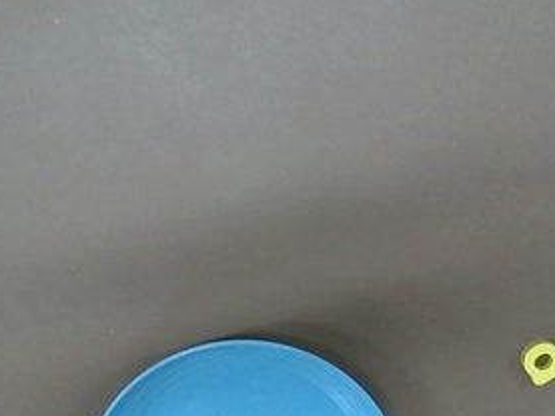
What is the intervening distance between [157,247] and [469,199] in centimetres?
19.3

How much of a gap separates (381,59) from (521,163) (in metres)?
0.106

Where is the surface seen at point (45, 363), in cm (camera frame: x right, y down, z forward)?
(-14.6, 9.8, 48.1)

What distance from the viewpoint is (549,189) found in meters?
0.476

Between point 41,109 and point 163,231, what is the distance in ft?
0.336

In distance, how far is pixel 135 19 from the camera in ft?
1.497

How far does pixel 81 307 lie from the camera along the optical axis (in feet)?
1.568

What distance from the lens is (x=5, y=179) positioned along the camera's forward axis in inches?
18.35

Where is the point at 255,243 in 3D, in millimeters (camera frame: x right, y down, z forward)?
(-14, 22, 476)

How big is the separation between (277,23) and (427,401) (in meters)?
0.252

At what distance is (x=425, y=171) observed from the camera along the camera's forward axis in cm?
47.3

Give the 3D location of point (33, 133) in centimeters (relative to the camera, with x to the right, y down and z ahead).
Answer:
(-14.6, -4.5, 46.3)

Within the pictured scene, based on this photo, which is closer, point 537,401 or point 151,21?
point 151,21

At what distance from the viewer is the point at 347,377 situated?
0.460 m

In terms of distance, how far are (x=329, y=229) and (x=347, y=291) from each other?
0.134 ft

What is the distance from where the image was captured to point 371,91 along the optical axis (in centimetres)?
46.6

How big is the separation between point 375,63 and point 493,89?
2.86 inches

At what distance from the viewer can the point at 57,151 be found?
0.465m

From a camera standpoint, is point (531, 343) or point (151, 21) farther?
point (531, 343)

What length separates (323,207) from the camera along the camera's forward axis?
0.474 metres
